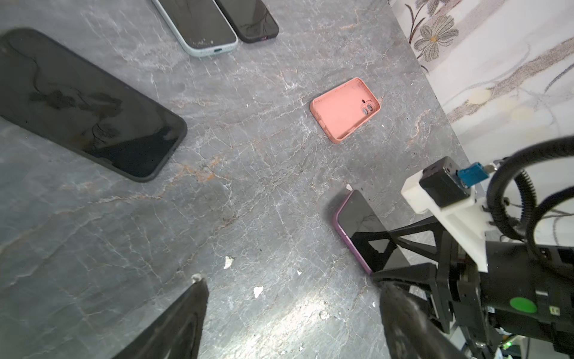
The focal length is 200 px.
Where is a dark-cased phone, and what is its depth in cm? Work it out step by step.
Position in the image: (62, 99)
Opposite edges: (58, 143), (102, 70)
Size in pixels = √((102 − 58)² + (143 − 70)²) = 85 px
Physical size ≈ 7.6 cm
Depth = focal length × physical size ÷ size in pixels = 200 × 7.6 ÷ 85 = 17.9 cm
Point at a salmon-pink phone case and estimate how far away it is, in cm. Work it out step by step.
Position in the image: (343, 107)
Opposite edges: (331, 90), (359, 126)
Size in pixels = √((359 − 331)² + (126 − 90)²) = 46 px
Physical size ≈ 7.6 cm
Depth = focal length × physical size ÷ size in pixels = 200 × 7.6 ÷ 46 = 33.0 cm
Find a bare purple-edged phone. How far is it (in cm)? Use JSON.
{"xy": [357, 223], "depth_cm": 26.6}
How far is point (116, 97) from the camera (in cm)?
19.2
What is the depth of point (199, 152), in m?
0.22
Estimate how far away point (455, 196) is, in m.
0.17
